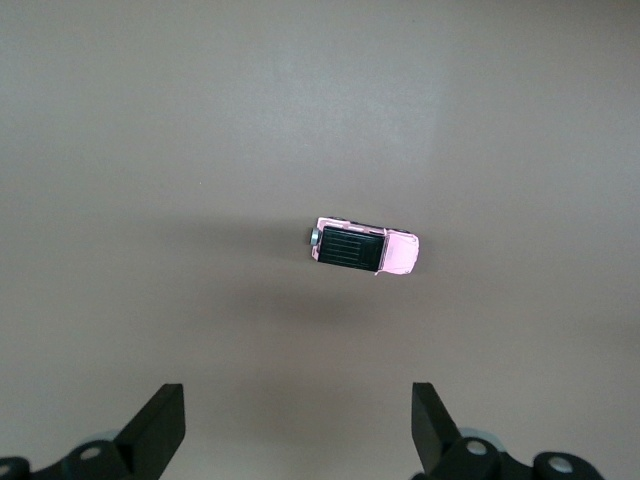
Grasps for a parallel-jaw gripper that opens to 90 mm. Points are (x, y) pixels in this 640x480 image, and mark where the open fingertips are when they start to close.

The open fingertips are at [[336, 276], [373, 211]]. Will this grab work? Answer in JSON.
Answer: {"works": true}

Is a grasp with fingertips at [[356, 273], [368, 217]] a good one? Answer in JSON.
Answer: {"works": true}

